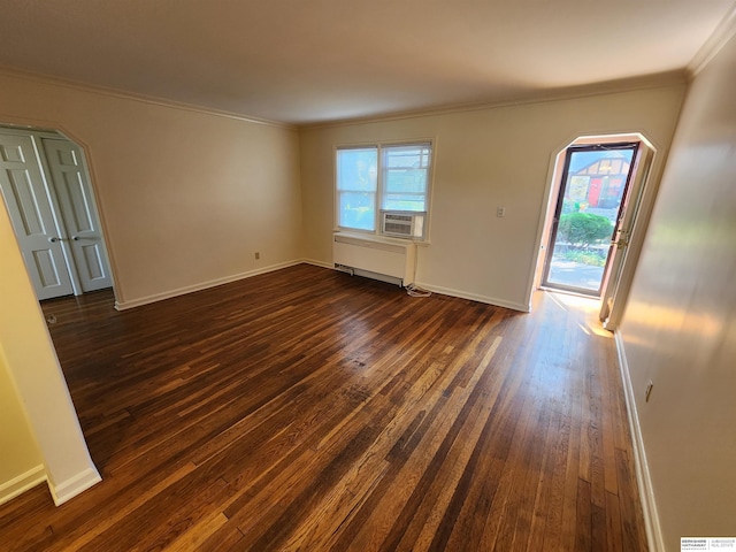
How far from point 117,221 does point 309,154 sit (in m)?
3.03

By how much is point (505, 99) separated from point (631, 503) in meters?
3.65

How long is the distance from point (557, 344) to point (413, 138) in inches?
122

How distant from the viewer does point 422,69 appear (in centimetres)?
256

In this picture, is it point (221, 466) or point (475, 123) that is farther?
point (475, 123)

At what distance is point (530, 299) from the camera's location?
3846 millimetres

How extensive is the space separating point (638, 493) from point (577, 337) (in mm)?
1872

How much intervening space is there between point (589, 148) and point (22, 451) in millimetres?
6031

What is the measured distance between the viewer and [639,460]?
1.72m

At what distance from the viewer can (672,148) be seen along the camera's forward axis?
8.88 feet

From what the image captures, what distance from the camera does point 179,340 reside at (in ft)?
9.77

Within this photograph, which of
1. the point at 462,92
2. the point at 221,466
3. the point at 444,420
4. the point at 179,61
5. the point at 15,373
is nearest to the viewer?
the point at 15,373

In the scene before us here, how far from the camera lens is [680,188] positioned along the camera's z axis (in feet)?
7.32

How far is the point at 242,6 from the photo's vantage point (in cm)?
169

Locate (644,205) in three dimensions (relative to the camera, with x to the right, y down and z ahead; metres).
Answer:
(2.74, -0.70, 2.98)

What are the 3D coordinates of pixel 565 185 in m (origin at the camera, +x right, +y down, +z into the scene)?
(2.88, -1.32, 4.39)

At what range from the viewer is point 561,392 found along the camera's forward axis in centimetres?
234

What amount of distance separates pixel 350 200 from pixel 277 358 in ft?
10.5

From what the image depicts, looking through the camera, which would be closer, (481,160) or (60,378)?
(60,378)

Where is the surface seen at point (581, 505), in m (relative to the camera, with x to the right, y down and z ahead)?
(1.07, 1.15, 1.51)

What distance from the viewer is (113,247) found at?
139 inches

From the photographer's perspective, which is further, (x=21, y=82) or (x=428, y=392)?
(x=21, y=82)

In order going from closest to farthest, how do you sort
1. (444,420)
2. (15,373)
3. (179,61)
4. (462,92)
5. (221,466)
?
1. (15,373)
2. (221,466)
3. (444,420)
4. (179,61)
5. (462,92)
